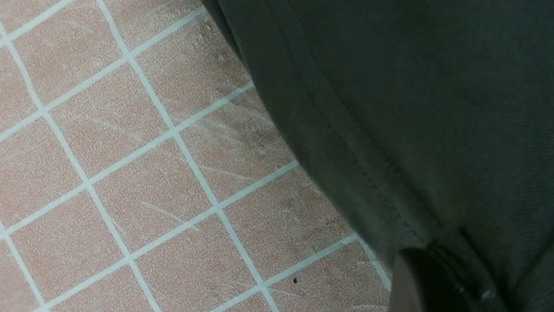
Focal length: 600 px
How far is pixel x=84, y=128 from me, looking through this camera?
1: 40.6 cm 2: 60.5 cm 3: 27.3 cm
3

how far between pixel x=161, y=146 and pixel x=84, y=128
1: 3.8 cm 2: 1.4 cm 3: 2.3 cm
1

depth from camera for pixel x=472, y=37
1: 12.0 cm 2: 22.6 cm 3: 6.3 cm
2

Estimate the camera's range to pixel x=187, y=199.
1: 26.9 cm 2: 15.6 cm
1

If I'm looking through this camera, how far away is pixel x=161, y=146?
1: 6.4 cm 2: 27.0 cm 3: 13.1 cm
2

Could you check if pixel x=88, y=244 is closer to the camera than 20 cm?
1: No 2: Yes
1

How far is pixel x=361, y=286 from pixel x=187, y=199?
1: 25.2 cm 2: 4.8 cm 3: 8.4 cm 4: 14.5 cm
3

